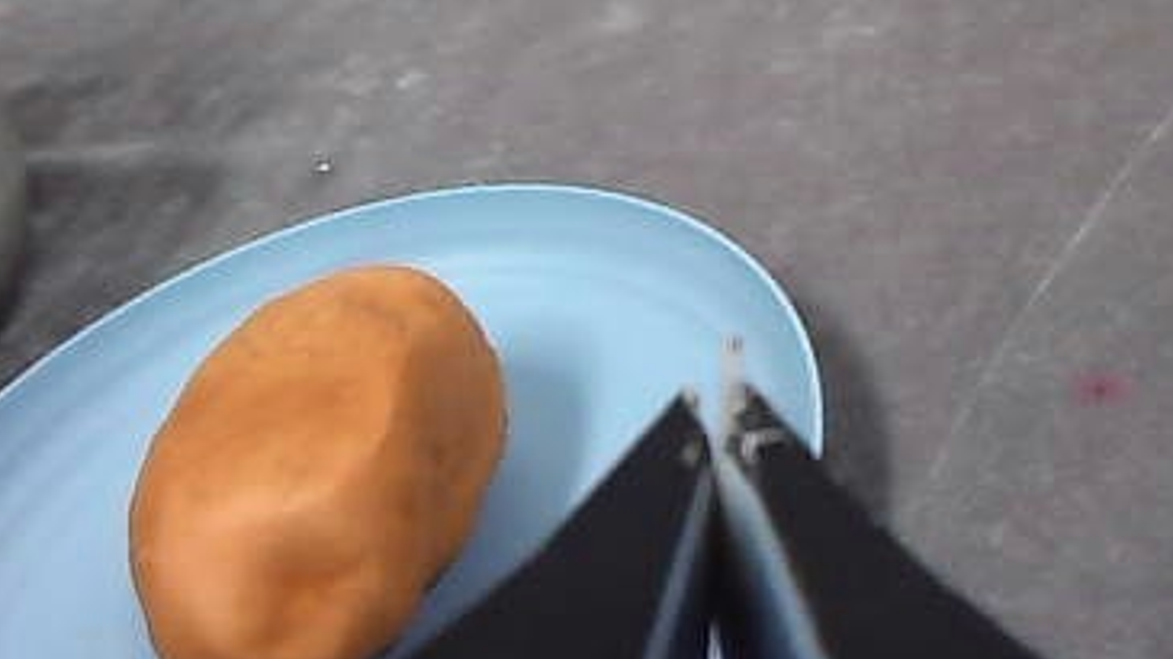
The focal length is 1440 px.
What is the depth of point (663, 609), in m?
0.092
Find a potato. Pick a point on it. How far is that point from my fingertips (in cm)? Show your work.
Where the fingertips would meet: pixel (718, 425), depth ~ 13.4 cm
Potato: pixel (319, 464), depth ~ 24.8 cm
Forward = object depth - fingertip depth = 24.8 - 13.4 = 11.4 cm
Right of the fingertips ~ -6.8 cm
Down from the fingertips ~ 2.9 cm
Distance = sqrt(forward**2 + right**2 + down**2) = sqrt(11.4**2 + (-6.8)**2 + 2.9**2) = 13.6 cm
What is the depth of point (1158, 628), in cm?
25.1
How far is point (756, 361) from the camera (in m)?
0.312
